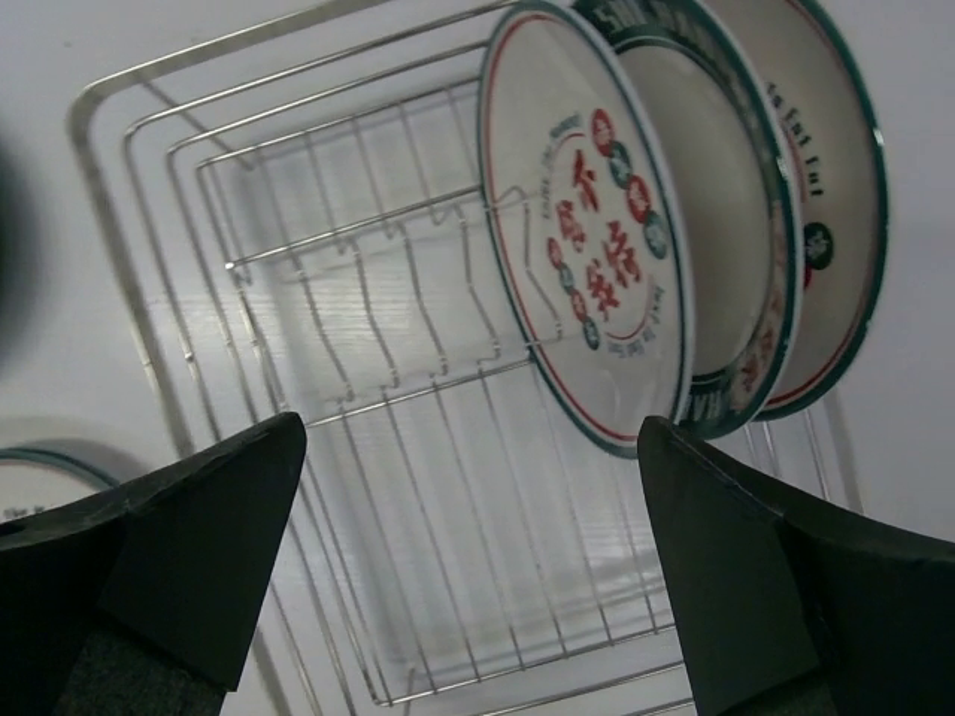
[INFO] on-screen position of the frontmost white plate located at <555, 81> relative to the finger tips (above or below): above
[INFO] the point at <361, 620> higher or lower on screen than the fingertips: lower
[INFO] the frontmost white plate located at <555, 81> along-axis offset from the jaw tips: 15.1 cm
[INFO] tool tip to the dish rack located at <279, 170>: 29.0 cm
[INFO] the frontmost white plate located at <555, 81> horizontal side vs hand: right
